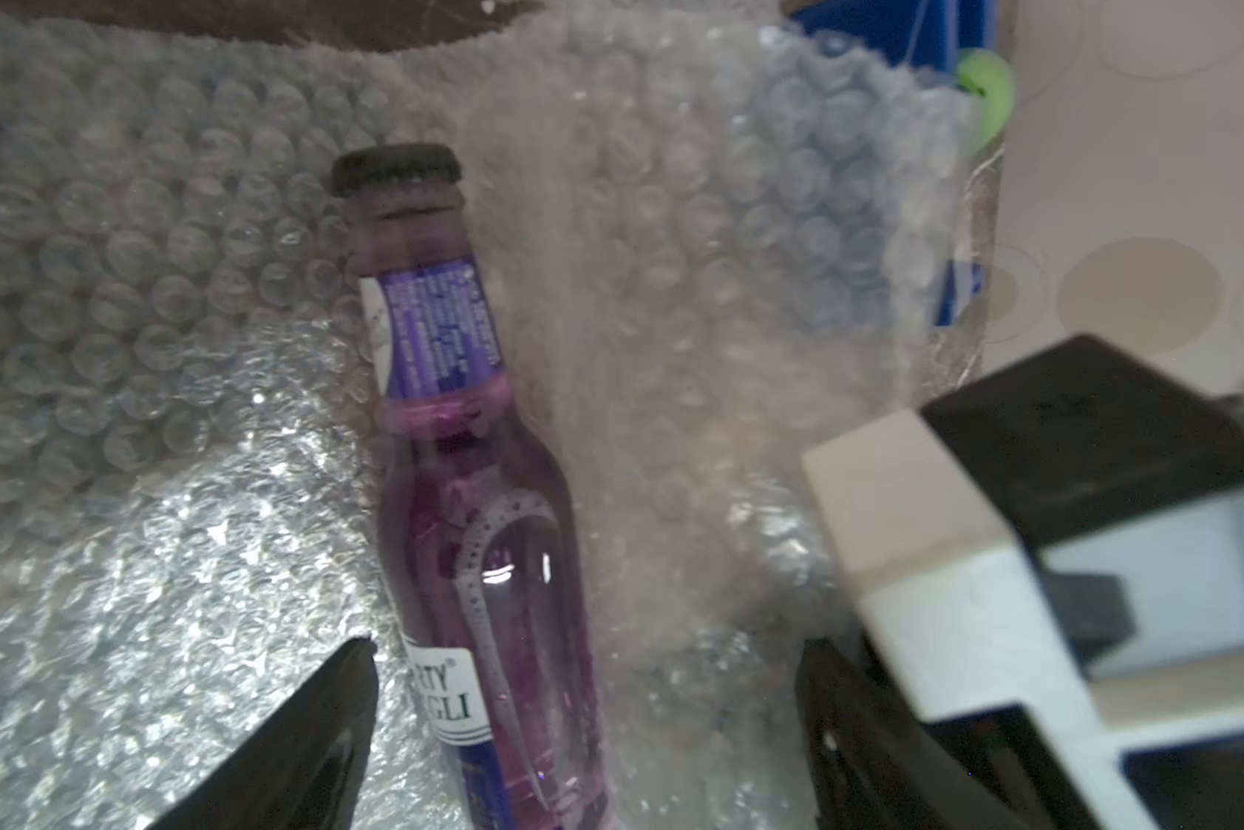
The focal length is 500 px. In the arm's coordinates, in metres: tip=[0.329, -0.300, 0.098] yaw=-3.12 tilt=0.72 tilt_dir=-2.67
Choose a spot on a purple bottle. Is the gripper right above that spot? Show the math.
Purple bottle: at (475, 507)
Where the gripper would land: (510, 596)
Offset right in the image ≈ -0.006 m
Offset up in the image ≈ 0.021 m
Image right, in the arm's axes = (cos(yaw), sin(yaw)) = (cos(-3.12), sin(-3.12)) = (-1.000, -0.022)
Image up, in the arm's axes = (-sin(yaw), cos(yaw)) = (0.022, -1.000)
Move = offset right · image right + offset up · image up = -0.006 · (-1.000, -0.022) + 0.021 · (0.022, -1.000) = (0.006, -0.021) m
Goal = tip + move = (0.329, -0.300) + (0.006, -0.021) = (0.335, -0.321) m
Length of the move = √(0.006² + (-0.021)²) = 0.022 m
Lined up (within 0.02 m)? 0.022 ≥ 0.02, so no
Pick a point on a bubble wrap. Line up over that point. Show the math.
Bubble wrap: at (135, 449)
Where the gripper would land: (510, 596)
Offset right in the image ≈ -0.065 m
Offset up in the image ≈ 0.033 m
Image right, in the arm's axes = (cos(yaw), sin(yaw)) = (cos(-3.12), sin(-3.12)) = (-1.000, -0.022)
Image up, in the arm's axes = (-sin(yaw), cos(yaw)) = (0.022, -1.000)
Move = offset right · image right + offset up · image up = -0.065 · (-1.000, -0.022) + 0.033 · (0.022, -1.000) = (0.066, -0.032) m
Goal = tip + move = (0.329, -0.300) + (0.066, -0.032) = (0.395, -0.332) m
Length of the move = √(0.066² + (-0.032)²) = 0.073 m
Lined up before the move (within 0.02 m)? 0.073 ≥ 0.02, so no
